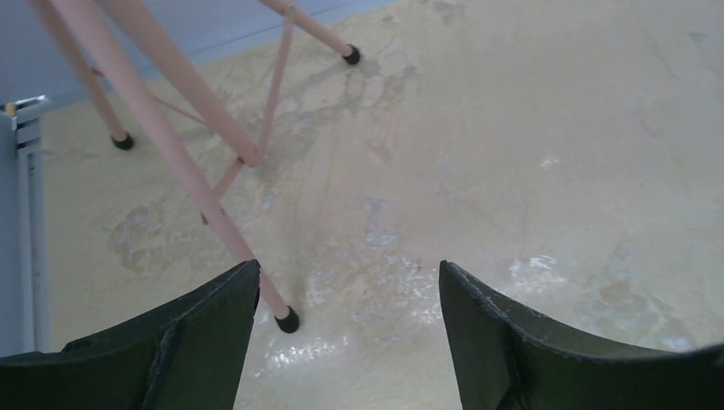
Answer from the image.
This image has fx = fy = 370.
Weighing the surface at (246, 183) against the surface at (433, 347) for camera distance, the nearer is the surface at (433, 347).
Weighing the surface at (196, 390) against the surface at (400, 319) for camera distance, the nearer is the surface at (196, 390).
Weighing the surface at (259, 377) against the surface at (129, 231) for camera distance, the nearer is the surface at (259, 377).
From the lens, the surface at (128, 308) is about 14.5 inches away.
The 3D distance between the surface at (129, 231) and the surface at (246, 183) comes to 5.4 inches.
